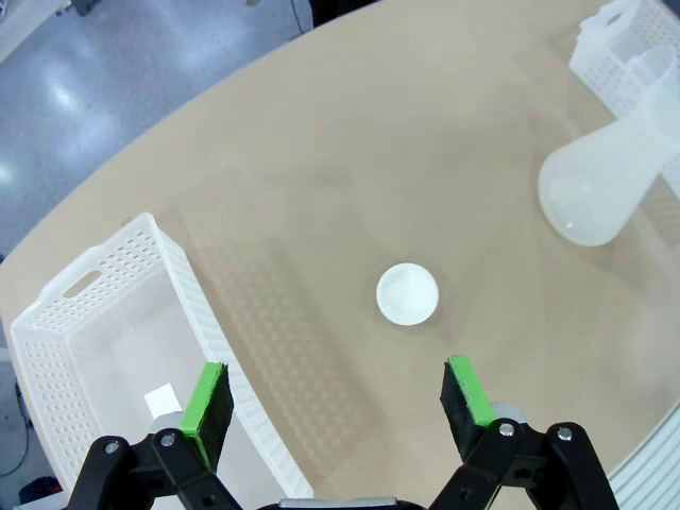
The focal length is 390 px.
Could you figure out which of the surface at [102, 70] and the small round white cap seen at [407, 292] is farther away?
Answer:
The surface at [102, 70]
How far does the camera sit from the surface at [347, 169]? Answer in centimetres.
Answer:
~36.1 centimetres
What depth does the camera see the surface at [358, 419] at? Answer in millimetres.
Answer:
~312 millimetres
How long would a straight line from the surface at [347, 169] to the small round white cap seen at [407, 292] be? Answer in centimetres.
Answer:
~13.0 centimetres
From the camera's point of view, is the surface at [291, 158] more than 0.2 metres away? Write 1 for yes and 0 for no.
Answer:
1
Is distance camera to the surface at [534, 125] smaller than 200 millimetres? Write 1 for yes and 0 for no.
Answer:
0
